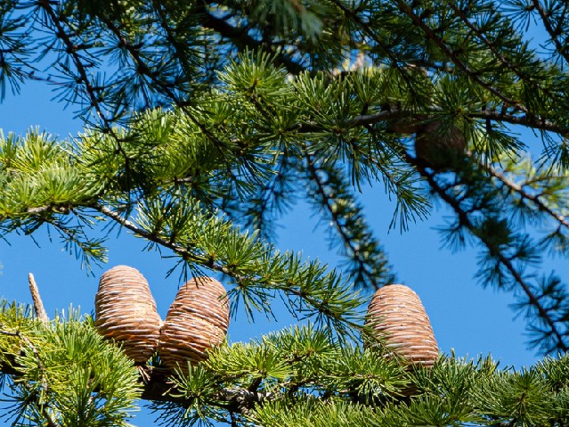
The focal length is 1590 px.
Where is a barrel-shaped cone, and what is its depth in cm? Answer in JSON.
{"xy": [127, 312], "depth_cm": 122.5}
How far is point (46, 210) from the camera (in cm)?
117.6
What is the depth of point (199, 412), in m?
1.194
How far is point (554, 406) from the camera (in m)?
1.110
